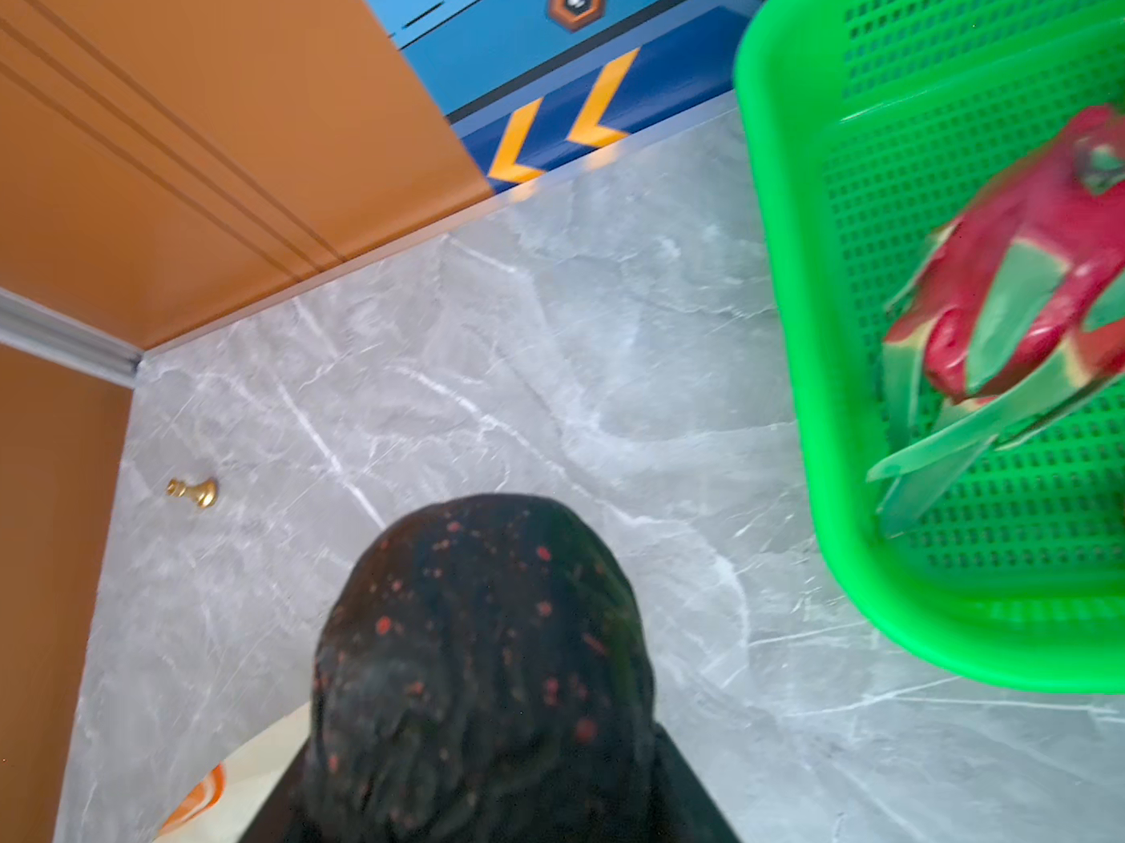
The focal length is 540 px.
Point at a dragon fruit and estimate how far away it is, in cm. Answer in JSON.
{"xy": [1044, 295], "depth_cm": 22.5}
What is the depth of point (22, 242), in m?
0.595
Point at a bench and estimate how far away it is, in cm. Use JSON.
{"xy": [577, 352], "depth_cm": 43.9}
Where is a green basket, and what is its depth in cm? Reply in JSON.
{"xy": [912, 78], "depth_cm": 35.6}
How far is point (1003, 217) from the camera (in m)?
0.242
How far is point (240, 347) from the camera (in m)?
0.662
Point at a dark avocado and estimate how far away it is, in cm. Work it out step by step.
Location: (477, 643)
Endpoints: (311, 715), (654, 715)
Apparent span = 654 - 311 = 343 px
Physical span ≈ 4.3 cm
Distance from the camera = focal length × physical span / apparent span = 540 × 4.3 / 343 = 6.8 cm
